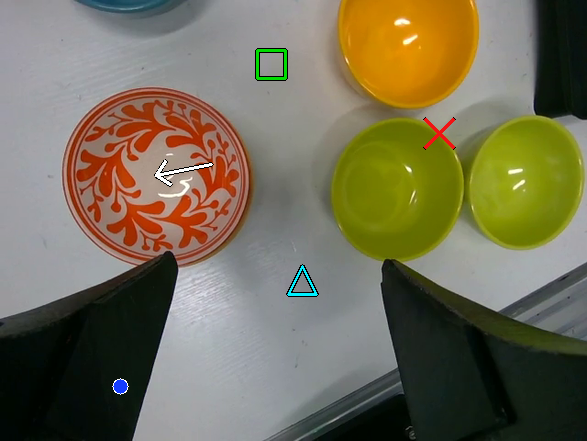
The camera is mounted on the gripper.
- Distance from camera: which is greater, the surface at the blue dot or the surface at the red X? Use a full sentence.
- Looking at the surface at the blue dot and the surface at the red X, the one further back is the surface at the red X.
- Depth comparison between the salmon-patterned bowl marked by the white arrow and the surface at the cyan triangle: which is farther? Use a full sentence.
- Ranking the salmon-patterned bowl marked by the white arrow and the surface at the cyan triangle by depth, the farther comes out as the surface at the cyan triangle.
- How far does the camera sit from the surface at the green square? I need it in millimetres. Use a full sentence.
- The estimated depth of the surface at the green square from the camera is 298 mm.
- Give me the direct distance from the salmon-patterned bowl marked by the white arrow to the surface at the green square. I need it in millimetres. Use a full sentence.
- The straight-line distance between the salmon-patterned bowl marked by the white arrow and the surface at the green square is 131 mm.
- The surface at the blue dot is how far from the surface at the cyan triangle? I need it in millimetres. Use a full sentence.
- Going straight from the surface at the cyan triangle to the surface at the blue dot covers 233 mm.
